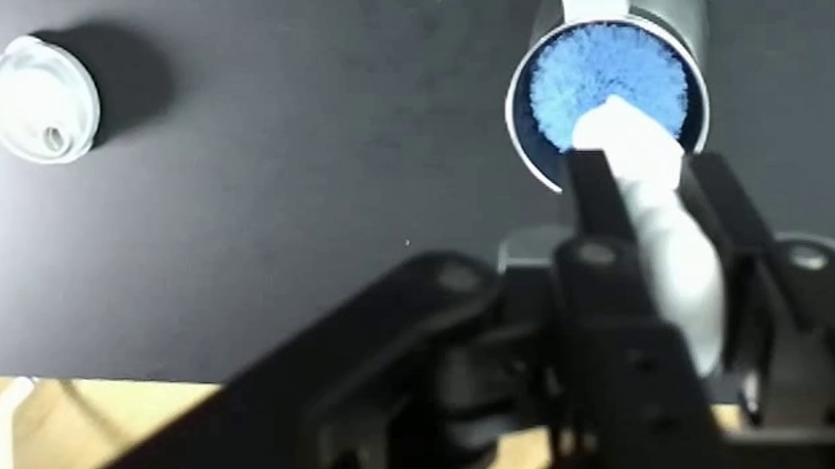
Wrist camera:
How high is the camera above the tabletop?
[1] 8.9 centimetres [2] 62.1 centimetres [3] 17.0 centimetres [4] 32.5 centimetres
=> 2
